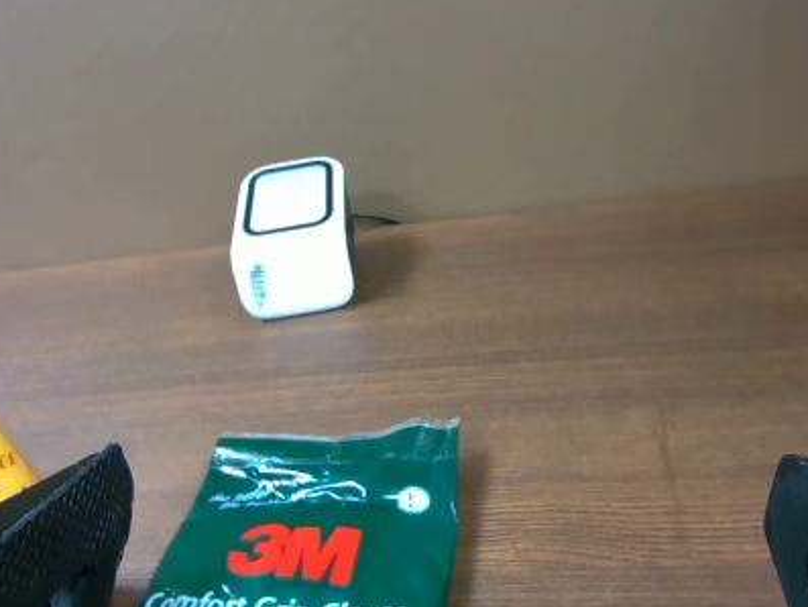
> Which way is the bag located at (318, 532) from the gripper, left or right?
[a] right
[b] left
b
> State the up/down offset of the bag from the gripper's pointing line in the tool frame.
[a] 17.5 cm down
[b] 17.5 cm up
a
